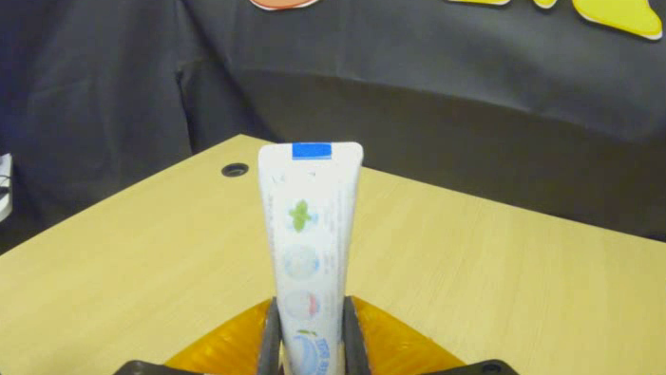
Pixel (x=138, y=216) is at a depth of 18 inches.
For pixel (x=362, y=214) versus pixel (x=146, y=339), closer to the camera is pixel (x=146, y=339).
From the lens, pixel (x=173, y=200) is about 19 inches away.
